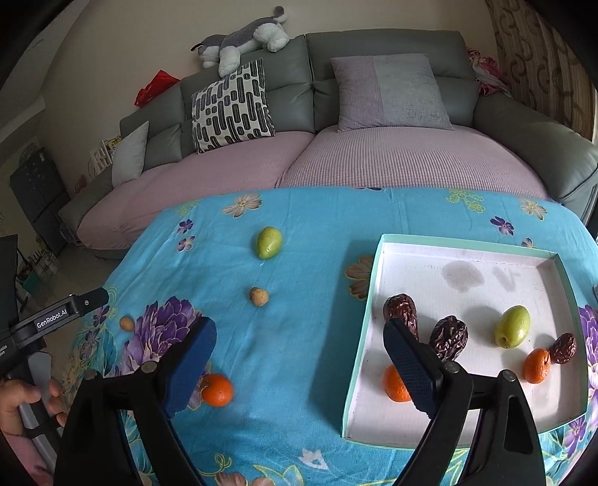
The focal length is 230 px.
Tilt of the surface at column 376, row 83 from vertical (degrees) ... 45
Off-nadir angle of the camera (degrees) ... 49
